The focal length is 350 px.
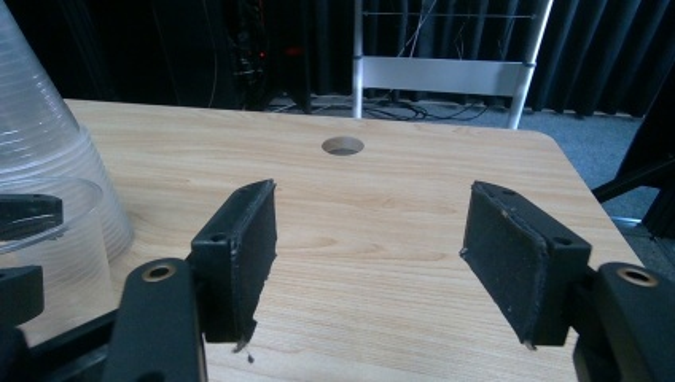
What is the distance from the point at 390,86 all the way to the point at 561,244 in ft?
5.601

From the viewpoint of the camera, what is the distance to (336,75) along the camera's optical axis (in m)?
2.220

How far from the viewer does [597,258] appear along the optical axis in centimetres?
25.6

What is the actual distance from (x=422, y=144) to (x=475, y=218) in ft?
1.088

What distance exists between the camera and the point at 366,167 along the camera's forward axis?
0.370 meters

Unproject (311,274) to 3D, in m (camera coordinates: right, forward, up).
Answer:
(-0.018, 0.247, -0.060)

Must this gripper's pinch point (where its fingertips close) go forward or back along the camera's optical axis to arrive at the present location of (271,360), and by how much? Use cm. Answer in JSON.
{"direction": "forward", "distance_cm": 8.2}

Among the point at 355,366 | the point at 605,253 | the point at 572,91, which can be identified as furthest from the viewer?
the point at 572,91

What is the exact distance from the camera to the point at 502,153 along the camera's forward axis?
39.1cm

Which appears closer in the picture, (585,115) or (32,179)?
(32,179)

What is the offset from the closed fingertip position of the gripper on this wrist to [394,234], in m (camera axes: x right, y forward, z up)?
(0.038, 0.169, -0.029)

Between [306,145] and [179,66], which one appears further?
[179,66]

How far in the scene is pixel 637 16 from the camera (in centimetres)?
169.1

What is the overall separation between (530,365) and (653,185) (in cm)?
126.4

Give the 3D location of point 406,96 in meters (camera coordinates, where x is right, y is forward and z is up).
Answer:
(0.432, 2.136, 0.581)

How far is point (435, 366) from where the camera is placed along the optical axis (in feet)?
0.624

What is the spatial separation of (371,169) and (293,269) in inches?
6.17

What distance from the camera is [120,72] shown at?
4.781ft

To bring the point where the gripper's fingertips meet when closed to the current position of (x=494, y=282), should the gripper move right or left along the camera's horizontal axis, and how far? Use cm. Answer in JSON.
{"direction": "right", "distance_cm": 3.1}

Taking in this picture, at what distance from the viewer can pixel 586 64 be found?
1852 millimetres

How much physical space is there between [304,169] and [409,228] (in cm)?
13.7

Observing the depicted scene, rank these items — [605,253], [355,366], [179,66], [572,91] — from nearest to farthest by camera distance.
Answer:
[355,366] → [605,253] → [179,66] → [572,91]

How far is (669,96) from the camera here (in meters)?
0.992

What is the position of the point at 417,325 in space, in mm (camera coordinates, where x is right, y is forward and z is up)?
(50, 212, -83)

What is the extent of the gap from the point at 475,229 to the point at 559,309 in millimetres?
30

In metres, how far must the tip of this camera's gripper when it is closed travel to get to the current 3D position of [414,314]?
0.134

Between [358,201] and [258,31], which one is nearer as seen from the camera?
[358,201]
